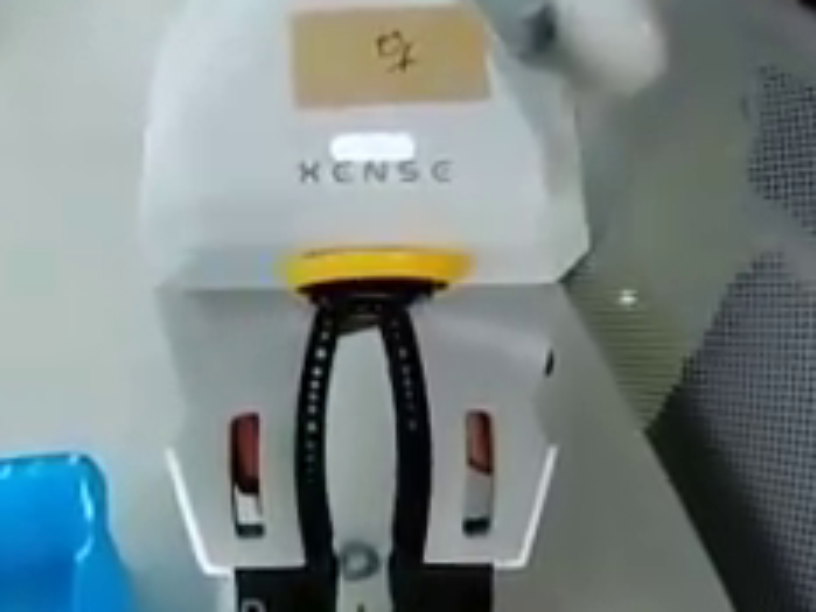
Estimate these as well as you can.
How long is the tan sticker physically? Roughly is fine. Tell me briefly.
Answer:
About 1 inch.
